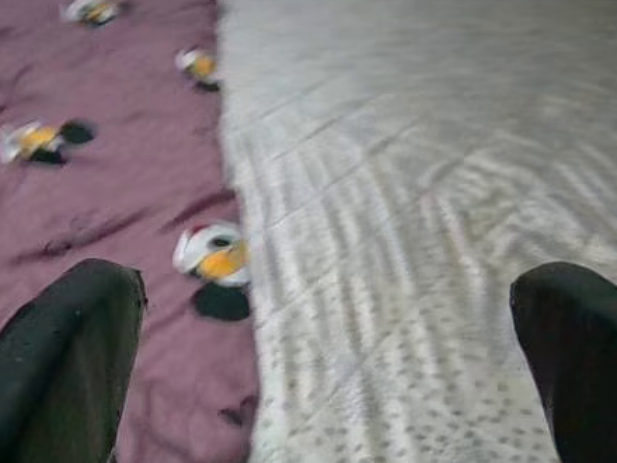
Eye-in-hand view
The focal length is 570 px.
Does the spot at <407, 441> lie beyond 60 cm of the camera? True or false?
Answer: False
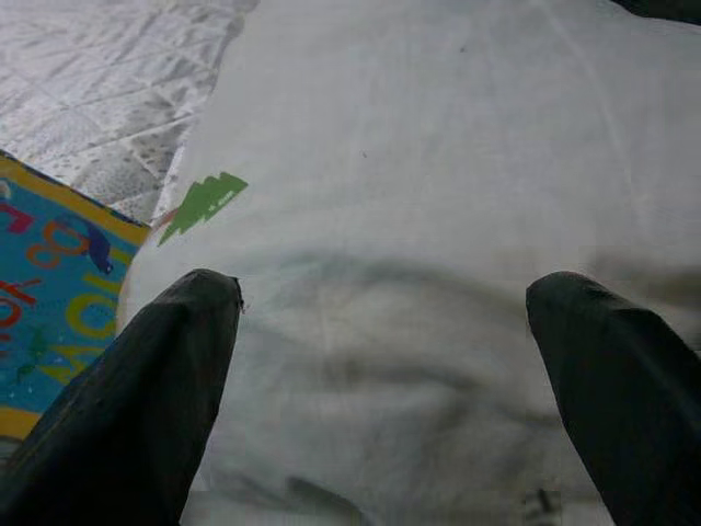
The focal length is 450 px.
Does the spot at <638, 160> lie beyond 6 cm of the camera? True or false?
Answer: True
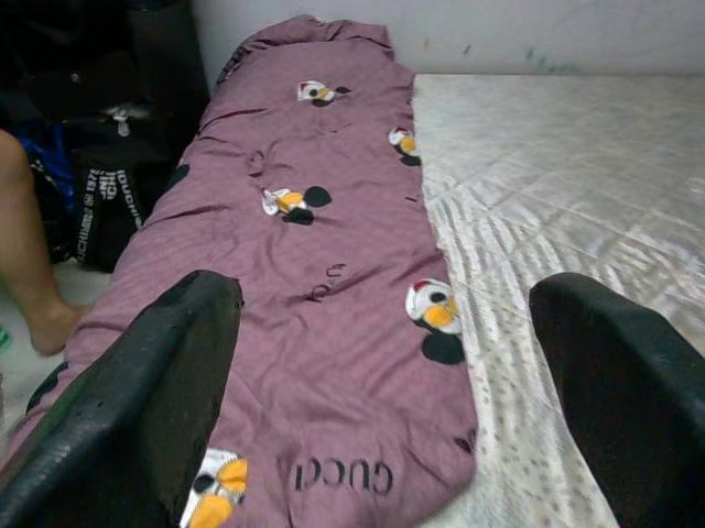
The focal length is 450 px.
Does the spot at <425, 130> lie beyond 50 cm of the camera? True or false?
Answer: True
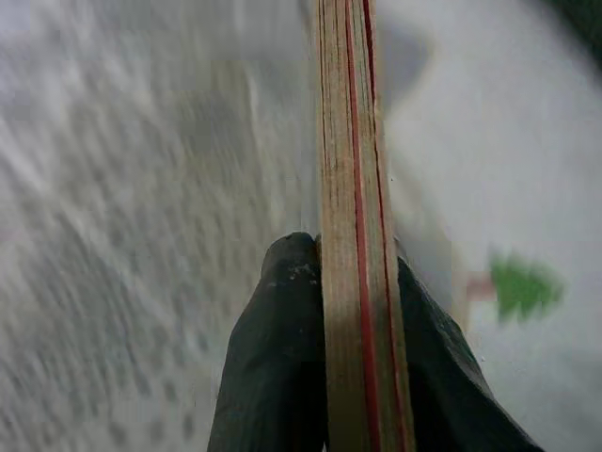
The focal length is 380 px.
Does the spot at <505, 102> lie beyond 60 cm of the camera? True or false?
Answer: False
